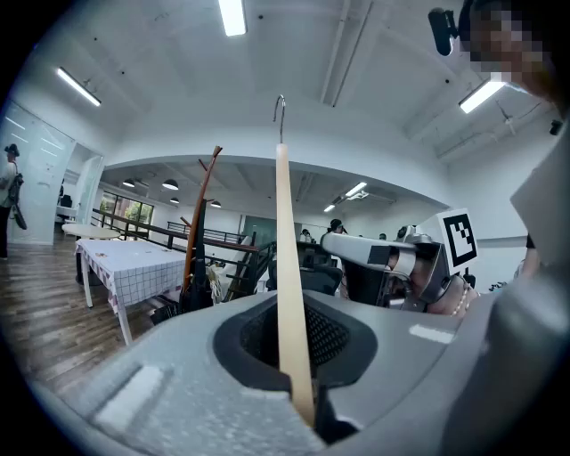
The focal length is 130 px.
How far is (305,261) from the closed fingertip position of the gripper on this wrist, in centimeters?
76.8

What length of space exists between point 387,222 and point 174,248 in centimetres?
548.6

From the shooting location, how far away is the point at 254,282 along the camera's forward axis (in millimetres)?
1546

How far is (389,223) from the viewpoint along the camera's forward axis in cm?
375.1

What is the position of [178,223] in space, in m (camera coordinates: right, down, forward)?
(-5.815, -0.098, 6.118)

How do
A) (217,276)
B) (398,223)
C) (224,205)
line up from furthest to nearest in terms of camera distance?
1. (224,205)
2. (398,223)
3. (217,276)

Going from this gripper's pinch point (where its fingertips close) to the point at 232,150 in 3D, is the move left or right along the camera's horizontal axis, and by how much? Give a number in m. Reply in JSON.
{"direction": "left", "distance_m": 0.742}

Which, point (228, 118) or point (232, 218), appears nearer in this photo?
point (228, 118)

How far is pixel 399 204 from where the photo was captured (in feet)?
11.248

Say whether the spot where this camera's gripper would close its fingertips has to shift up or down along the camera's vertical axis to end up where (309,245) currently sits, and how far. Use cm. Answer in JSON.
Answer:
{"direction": "down", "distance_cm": 6.8}

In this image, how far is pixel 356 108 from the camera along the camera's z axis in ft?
5.740

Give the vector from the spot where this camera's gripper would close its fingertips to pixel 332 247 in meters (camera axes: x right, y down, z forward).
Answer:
(0.049, -0.027, 0.048)

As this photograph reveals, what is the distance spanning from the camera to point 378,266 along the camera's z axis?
126 mm

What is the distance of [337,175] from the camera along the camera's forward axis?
1.738 m

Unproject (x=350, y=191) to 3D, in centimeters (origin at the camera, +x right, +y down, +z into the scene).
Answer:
(198.1, -105.1, 386.0)

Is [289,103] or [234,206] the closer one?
[289,103]

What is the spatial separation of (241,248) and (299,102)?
7.945ft

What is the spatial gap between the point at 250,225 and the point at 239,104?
5.571 metres

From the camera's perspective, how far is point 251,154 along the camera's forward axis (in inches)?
63.88

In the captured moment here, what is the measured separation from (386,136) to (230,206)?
639.4 cm

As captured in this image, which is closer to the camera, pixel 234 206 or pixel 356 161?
pixel 356 161

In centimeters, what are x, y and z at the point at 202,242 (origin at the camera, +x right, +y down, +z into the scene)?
(-52.4, 10.6, 75.9)

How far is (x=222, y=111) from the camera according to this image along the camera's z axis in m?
1.747

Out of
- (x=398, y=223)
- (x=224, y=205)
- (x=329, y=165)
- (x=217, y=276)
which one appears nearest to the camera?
(x=217, y=276)

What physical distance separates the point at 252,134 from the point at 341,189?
13.378 feet

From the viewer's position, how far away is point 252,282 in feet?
5.049

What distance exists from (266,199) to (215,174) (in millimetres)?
2594
